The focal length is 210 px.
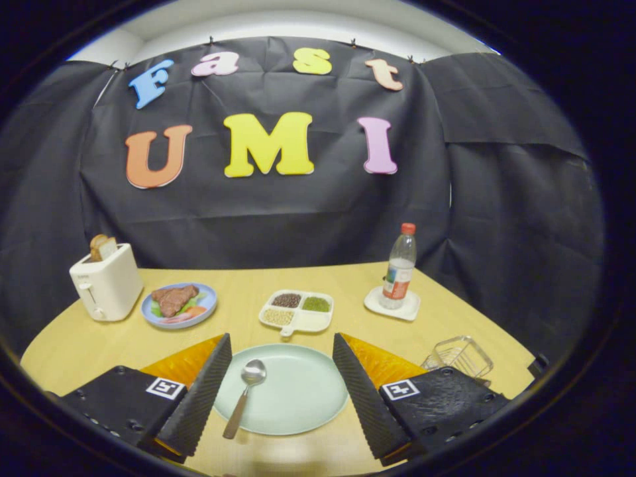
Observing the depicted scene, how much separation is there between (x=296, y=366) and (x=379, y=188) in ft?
2.751

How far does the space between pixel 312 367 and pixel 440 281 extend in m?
1.007

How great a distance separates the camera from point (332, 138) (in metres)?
0.801

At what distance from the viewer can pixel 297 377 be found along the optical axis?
0.263m

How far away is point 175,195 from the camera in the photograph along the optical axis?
671mm

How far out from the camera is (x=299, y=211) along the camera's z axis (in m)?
0.830

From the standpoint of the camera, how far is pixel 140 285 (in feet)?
1.377

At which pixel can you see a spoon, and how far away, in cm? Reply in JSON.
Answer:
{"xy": [245, 391], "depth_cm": 21.5}

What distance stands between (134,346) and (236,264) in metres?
0.578

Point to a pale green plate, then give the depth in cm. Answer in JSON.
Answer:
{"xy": [302, 397], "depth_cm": 22.0}

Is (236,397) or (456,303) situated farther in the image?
(456,303)

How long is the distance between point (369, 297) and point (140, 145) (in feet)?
3.434

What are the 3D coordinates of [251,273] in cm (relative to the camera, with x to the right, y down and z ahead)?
(-21.6, 13.4, 66.7)

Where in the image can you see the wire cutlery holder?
[460,356]

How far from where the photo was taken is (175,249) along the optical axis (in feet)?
2.335

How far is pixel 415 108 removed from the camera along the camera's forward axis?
808 mm

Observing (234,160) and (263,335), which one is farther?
(234,160)

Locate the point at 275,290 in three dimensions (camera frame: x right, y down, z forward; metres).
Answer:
(-0.116, 0.166, 0.569)

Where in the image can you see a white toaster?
[106,283]

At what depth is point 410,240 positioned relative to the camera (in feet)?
1.457

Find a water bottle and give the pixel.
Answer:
(398, 268)

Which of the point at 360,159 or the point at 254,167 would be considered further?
the point at 360,159
